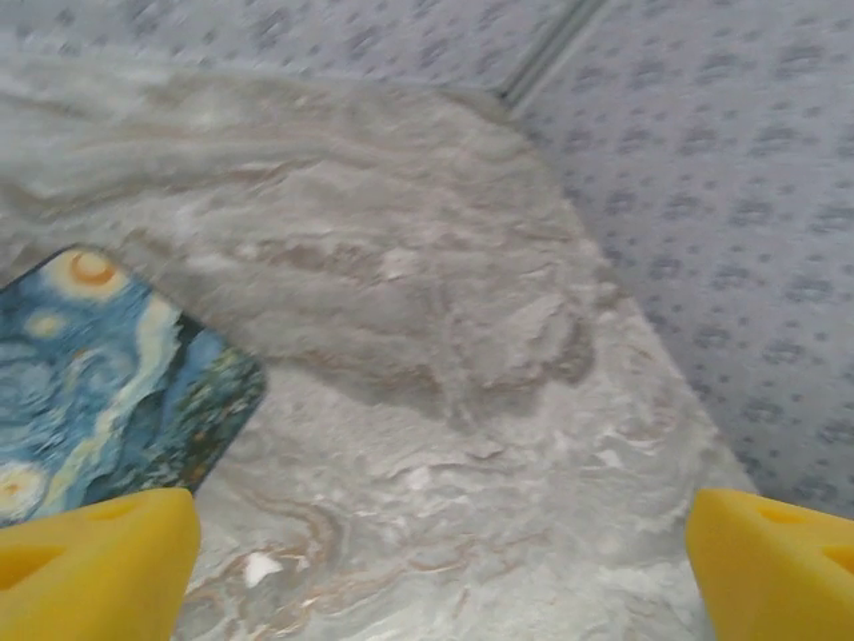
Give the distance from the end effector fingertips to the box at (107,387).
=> about 0.223 m
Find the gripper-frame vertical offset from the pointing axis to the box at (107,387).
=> down 0.065 m
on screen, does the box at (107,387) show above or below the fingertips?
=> above
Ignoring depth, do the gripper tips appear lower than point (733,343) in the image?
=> yes
